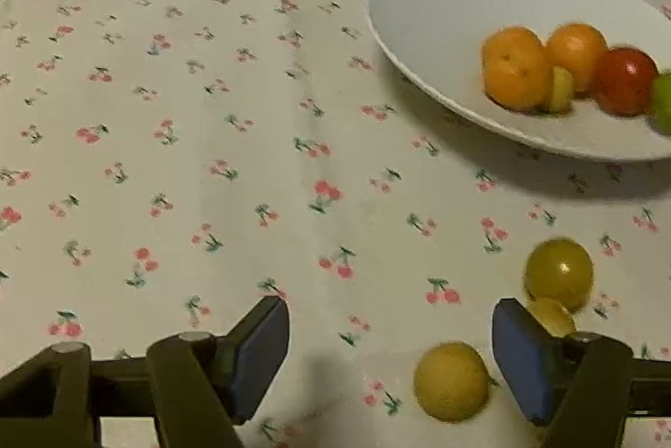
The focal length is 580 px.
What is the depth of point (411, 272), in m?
0.240
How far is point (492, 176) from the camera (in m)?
0.286
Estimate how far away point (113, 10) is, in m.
0.348
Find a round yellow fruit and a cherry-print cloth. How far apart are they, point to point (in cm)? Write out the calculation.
Round yellow fruit: at (450, 375), depth: about 18.6 cm
Cherry-print cloth: at (108, 164), depth: about 25.8 cm
Offset in the image plane: about 17.3 cm
Depth offset = 25.8 - 18.6 = 7.2 cm
Distance = sqrt(offset in the image plane^2 + depth offset^2) = sqrt(17.3^2 + 7.2^2) = 18.7 cm
